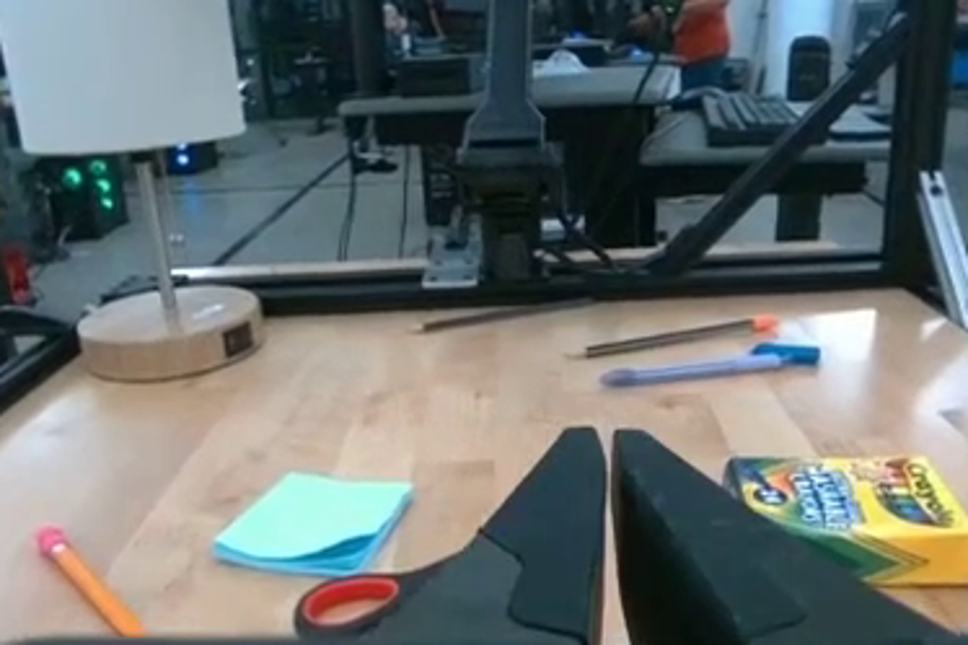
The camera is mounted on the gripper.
**Question:** If the light-blue notepad were removed, would the number of items to the left of the gripper, from the camera's view, go down?
**Answer:** yes

**Question:** Does the light-blue notepad appear somewhere other than left of the photo's centre?
**Answer:** no

